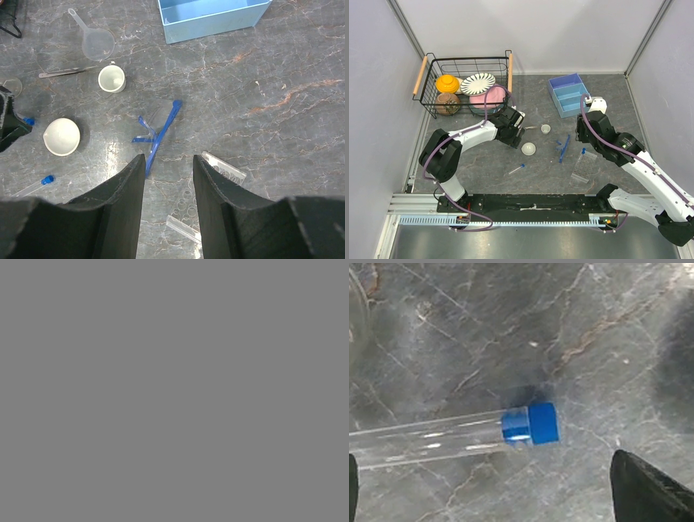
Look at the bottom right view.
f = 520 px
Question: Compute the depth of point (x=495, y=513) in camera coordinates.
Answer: Depth: 186 mm.

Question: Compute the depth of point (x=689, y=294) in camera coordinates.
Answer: Depth: 154 mm.

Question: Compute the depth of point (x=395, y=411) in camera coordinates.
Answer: Depth: 167 mm.

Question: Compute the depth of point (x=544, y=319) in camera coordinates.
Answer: Depth: 156 mm.

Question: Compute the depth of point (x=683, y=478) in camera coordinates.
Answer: Depth: 182 mm.

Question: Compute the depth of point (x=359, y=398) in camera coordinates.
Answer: Depth: 165 mm.

